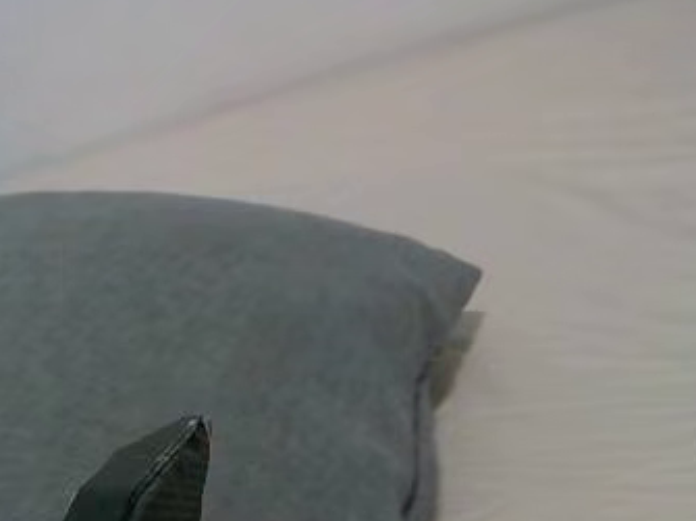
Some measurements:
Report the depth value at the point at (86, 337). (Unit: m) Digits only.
0.26
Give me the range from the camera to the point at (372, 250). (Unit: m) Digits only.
0.35
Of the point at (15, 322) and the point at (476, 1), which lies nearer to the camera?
point at (15, 322)
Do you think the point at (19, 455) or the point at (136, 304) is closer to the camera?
point at (19, 455)
